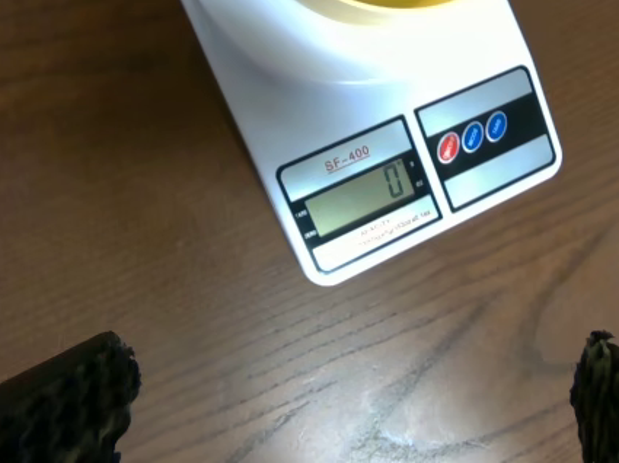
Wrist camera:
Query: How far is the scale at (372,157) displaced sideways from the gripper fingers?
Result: 0.5 centimetres right
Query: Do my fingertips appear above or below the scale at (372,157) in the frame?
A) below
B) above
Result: A
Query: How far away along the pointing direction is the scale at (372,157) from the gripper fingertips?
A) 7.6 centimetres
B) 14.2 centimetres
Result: B
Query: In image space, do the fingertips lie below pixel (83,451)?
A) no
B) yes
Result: A
